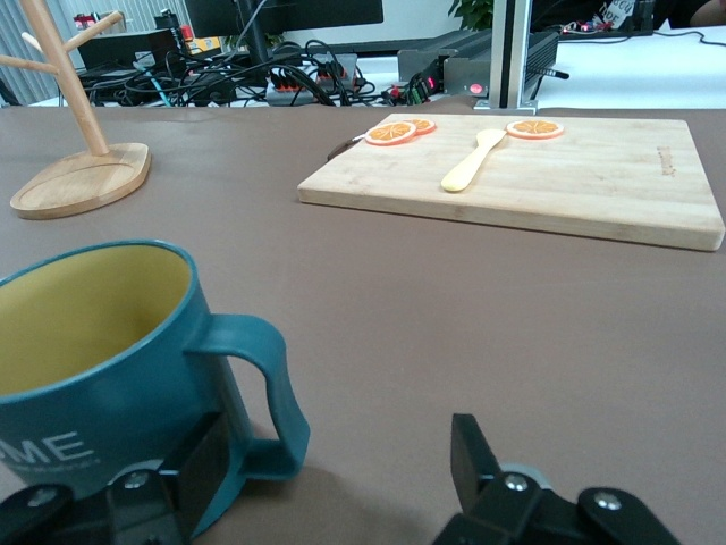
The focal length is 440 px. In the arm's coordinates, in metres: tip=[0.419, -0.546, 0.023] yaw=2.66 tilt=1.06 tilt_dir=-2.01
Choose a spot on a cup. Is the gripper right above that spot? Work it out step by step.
Cup: pixel (92, 342)
Going straight down, the gripper lands at: (349, 489)
Gap right in the picture ~ -0.106 m
Gap up in the picture ~ 0.041 m
Picture right, in the arm's axes = (cos(yaw), sin(yaw)) = (cos(2.66), sin(2.66)) = (-0.886, 0.463)
Picture up, in the arm's axes = (-sin(yaw), cos(yaw)) = (-0.463, -0.886)
Move = gap right * picture right + gap up * picture up = -0.106 * (-0.886, 0.463) + 0.041 * (-0.463, -0.886) = (0.075, -0.085) m
Goal = tip + move = (0.419, -0.546) + (0.075, -0.085) = (0.494, -0.631) m
Distance to move = sqrt(0.075**2 + (-0.085)**2) = 0.113 m
Lined up (within 0.02 m)? 0.113 >= 0.02, so no
